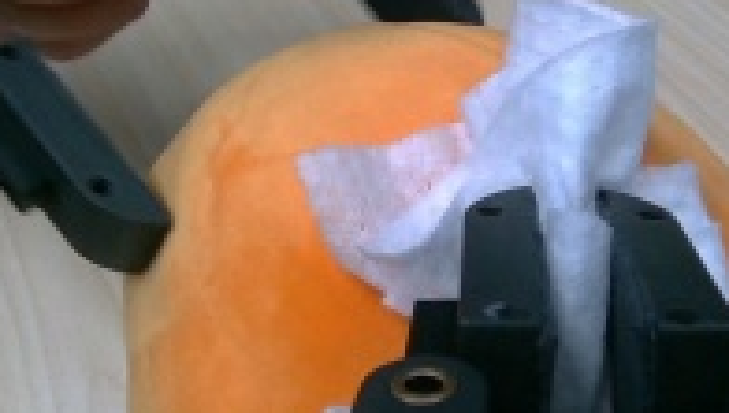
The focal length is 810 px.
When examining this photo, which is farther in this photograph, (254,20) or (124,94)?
(254,20)

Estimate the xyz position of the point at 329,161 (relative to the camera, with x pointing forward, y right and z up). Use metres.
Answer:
(0.115, -0.004, 0.006)

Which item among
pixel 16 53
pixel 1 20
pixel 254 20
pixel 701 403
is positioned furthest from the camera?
pixel 254 20

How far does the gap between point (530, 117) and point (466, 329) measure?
4.1 cm

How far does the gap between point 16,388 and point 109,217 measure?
0.112 metres

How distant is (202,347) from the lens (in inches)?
4.25

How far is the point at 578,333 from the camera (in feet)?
0.283

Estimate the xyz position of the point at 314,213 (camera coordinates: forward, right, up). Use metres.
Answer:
(0.111, -0.006, -0.001)

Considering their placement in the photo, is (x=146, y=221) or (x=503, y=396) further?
(x=146, y=221)

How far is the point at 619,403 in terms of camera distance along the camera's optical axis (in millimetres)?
80

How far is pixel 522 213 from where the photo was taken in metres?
0.091

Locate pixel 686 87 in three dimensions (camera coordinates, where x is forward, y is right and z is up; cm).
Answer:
(26.5, 11.1, 4.1)

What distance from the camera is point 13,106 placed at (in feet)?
0.451

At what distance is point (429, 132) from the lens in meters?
0.121

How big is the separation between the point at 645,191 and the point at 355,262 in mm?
41

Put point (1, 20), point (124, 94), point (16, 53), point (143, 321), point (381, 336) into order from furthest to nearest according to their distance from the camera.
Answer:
point (124, 94), point (1, 20), point (16, 53), point (143, 321), point (381, 336)

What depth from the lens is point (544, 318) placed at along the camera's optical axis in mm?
72

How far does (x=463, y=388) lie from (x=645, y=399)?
18mm

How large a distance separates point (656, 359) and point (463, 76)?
0.074m

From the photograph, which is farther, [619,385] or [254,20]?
[254,20]

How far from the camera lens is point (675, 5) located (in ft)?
0.969

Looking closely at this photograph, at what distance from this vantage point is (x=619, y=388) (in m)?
0.080

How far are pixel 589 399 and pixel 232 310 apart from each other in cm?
4.7
